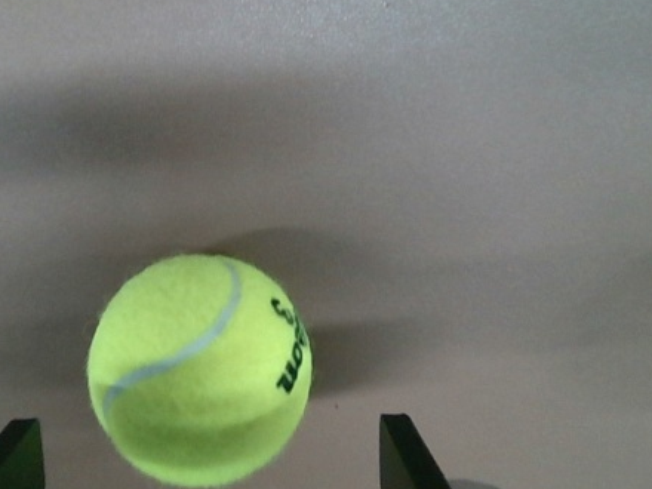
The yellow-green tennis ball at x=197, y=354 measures 6.0 cm across.
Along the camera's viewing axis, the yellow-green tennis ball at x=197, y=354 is 14.2 cm out.
